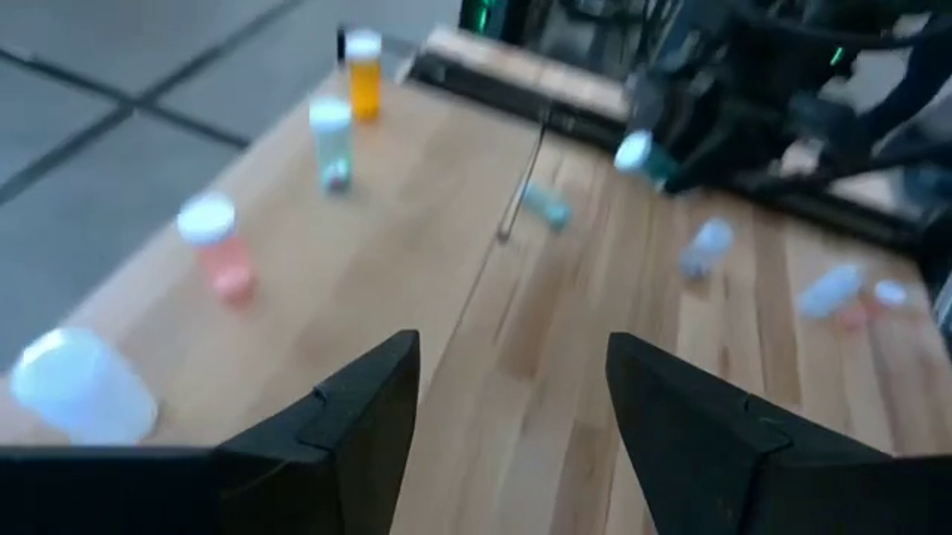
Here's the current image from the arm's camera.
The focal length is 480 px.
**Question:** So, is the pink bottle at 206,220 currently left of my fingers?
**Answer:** yep

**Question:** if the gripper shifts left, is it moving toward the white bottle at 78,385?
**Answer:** yep

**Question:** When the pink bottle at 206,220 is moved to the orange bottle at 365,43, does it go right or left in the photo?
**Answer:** right

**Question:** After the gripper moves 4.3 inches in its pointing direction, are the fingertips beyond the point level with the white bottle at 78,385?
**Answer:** yep

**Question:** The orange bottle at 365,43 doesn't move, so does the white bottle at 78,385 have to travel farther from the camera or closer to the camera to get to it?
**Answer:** farther

